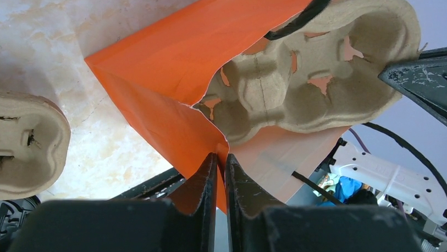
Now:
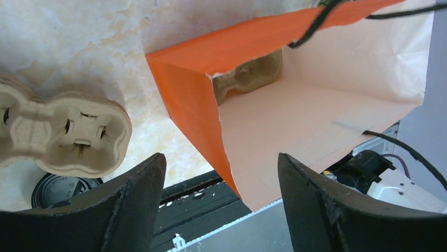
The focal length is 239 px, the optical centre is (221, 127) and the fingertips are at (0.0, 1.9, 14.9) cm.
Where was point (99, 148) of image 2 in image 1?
[27, 158]
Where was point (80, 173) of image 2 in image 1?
[1, 195]
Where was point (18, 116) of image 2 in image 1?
out of view
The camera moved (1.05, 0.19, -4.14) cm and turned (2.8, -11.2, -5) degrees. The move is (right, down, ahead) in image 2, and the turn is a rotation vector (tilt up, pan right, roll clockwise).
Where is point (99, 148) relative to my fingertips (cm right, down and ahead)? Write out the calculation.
Match in image 1: (27, 158)
Lens distortion: small
With the camera's turn undone = (27, 158) rotated by (-2.8, 11.2, 5) degrees = (92, 152)
Disparity in x = 92 - 99 = -7 px, too small to triangulate
Estimated depth ≈ 34.4 cm
Right of the camera = (x - centre x) * depth / focal length = (99 - 221) * 34.4 / 239 = -17.6 cm
Down from the camera = (y - centre y) * depth / focal length = (148 - 127) * 34.4 / 239 = 3.0 cm
Offset = (right, down, depth) - fingertips = (-17.6, 3.0, 34.4) - (0.0, 1.9, 14.9) = (-17.6, 1.1, 19.5) cm
Is that point where the fingertips would close? no
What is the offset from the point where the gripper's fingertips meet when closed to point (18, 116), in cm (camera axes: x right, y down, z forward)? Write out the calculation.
Match in image 1: out of view, so can't triangulate
Estimated depth ≈ 26.0 cm
Right of the camera ≈ -22.4 cm
Down from the camera ≈ -1.2 cm
Offset = (right, down, depth) - fingertips = (-22.4, -1.2, 26.0) - (0.0, 1.9, 14.9) = (-22.4, -3.1, 11.1) cm
Is that point where the fingertips would close? no
